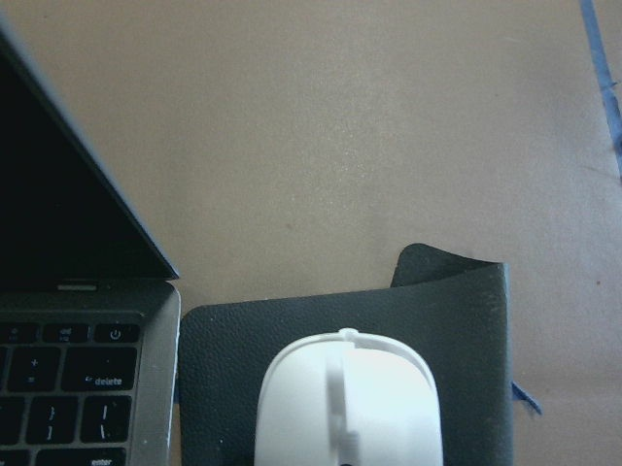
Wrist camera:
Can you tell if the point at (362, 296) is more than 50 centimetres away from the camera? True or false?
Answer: false
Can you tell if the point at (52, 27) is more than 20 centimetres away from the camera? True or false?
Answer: true
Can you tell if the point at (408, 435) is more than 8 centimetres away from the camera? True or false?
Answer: true
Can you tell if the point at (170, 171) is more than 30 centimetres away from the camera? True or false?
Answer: false
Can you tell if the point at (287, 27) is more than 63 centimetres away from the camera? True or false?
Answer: false
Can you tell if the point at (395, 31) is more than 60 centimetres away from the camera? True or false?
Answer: false
